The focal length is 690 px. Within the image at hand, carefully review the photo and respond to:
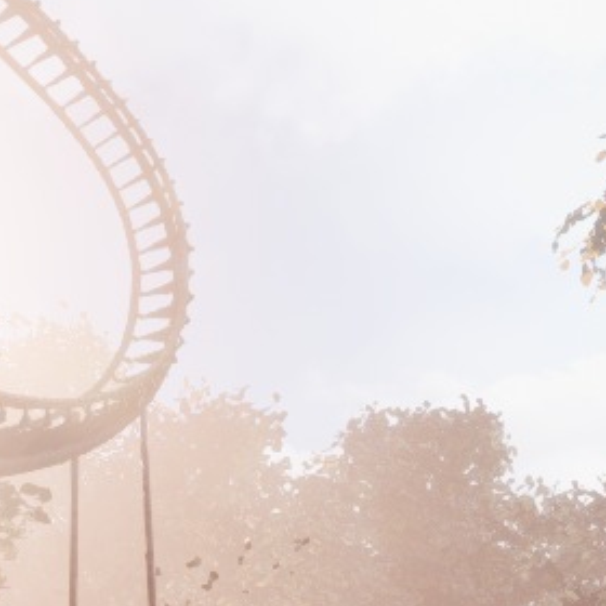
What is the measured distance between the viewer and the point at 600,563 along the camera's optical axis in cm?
6511

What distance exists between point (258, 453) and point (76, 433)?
59990mm

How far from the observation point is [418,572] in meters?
59.1

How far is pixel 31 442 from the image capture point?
46.7 ft

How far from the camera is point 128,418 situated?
18.3 metres

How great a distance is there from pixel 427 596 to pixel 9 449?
50563mm

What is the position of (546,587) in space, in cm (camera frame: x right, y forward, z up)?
(1914, 6114, -2227)

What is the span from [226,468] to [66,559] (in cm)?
2019

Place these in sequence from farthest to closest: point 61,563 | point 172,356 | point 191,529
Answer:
1. point 191,529
2. point 61,563
3. point 172,356

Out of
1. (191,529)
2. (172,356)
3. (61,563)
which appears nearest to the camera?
(172,356)

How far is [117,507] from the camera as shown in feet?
204

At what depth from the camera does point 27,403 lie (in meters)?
12.6

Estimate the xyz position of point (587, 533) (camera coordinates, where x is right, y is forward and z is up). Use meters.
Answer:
(25.42, 68.78, -20.30)

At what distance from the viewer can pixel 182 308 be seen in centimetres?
2040

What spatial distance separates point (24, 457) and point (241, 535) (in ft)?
178

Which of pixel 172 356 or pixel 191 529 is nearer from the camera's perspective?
pixel 172 356

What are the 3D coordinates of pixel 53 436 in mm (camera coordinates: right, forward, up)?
(-5120, 14155, -2612)

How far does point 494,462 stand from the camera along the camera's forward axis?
65821mm

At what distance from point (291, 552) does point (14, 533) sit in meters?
51.2

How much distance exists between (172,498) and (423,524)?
23166 mm

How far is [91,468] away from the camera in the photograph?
65.2m
